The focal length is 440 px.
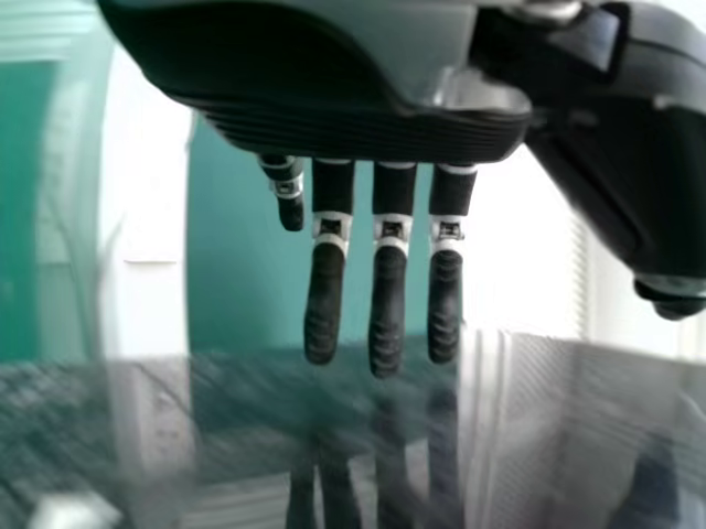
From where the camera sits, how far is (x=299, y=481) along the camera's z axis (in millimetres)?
124

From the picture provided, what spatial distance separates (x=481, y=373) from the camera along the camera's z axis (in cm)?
23.7

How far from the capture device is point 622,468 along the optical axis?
119 millimetres

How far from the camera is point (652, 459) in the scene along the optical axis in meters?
0.122

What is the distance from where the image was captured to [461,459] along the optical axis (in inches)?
5.36

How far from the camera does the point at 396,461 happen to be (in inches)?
5.37

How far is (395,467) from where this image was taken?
13.2 cm

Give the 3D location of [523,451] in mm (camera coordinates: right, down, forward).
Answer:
(58, 72, 140)

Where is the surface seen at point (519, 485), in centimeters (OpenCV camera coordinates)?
(4.8, 7.2, 11.7)

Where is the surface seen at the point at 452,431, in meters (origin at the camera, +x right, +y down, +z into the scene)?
(0.035, 0.069, 0.158)

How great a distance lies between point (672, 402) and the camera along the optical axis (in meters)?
0.171

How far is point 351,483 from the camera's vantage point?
0.401 feet
